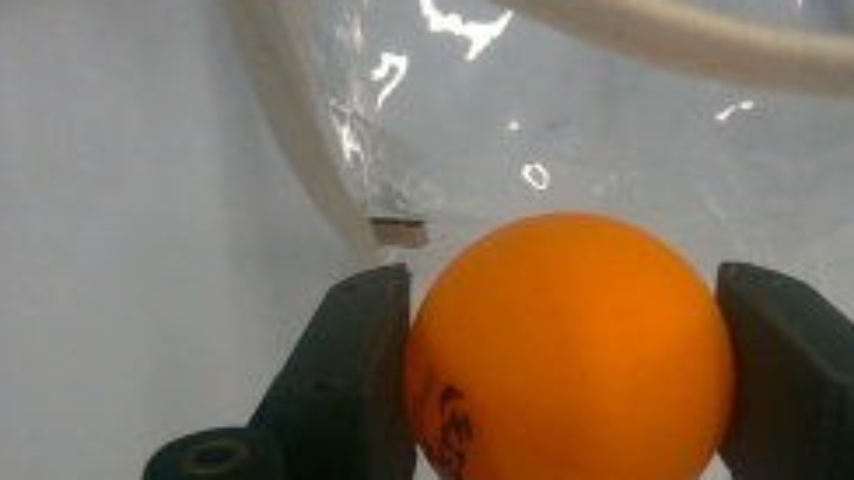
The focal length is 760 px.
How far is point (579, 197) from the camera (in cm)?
30.0
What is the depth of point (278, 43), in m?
0.132
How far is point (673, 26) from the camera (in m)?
0.084
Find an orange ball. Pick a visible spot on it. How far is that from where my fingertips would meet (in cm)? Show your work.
Where the fingertips would meet: pixel (570, 387), depth ≈ 11.2 cm
Orange ball: pixel (568, 352), depth ≈ 8.1 cm
Ahead = object depth − fingertip depth = 8.1 − 11.2 = -3.1 cm
Right of the fingertips ≈ -0.3 cm
Down from the fingertips ≈ -0.6 cm
Total distance = √(ahead² + right² + down²) = √((-3.1)² + (-0.3)² + (-0.6)²) = 3.2 cm
